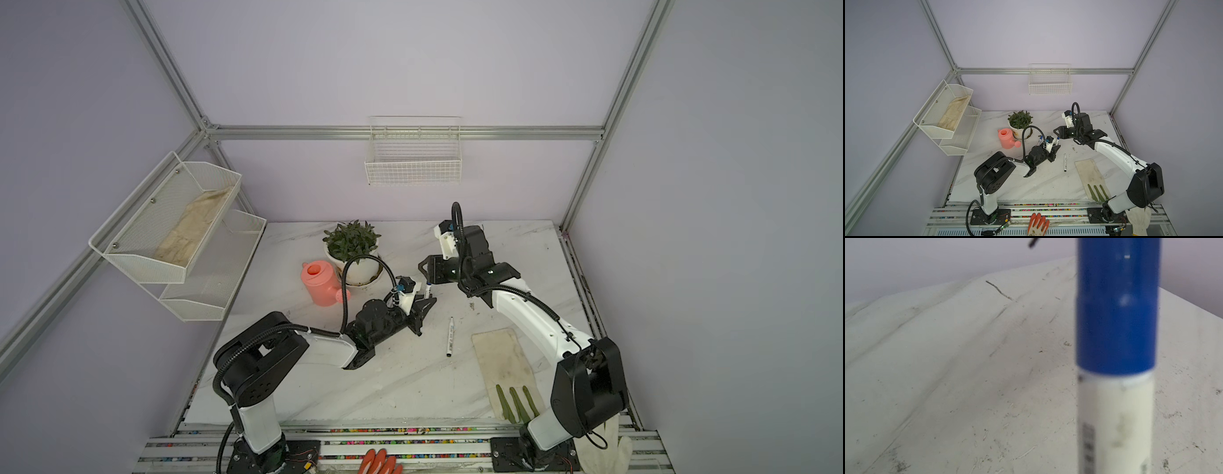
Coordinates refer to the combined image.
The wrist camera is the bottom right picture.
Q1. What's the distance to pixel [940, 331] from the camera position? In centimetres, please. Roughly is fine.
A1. I'd say 41 cm.

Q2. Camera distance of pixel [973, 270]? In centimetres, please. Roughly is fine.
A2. That's 53 cm.

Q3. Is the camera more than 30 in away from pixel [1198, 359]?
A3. no

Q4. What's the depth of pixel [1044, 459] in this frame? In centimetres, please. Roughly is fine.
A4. 27 cm, roughly.

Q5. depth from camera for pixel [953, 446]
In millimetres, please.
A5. I'd estimate 284 mm.

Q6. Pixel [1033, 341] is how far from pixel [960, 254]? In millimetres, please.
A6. That's roughly 198 mm.

